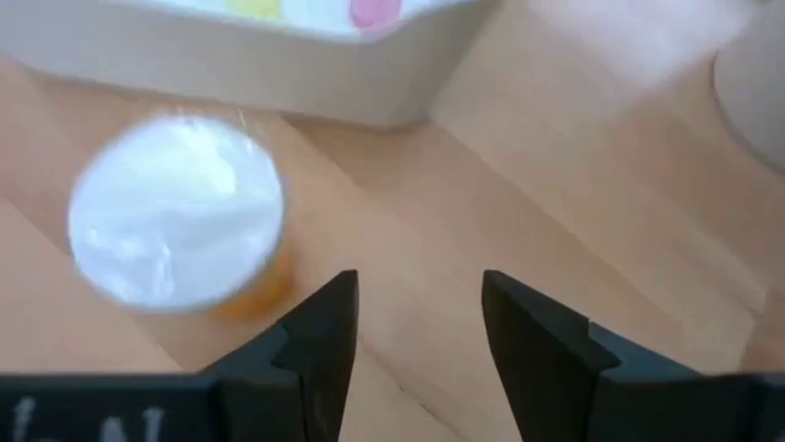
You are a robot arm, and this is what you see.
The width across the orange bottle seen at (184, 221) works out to 4.6 centimetres.
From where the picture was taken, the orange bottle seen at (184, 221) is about 8.5 centimetres away.
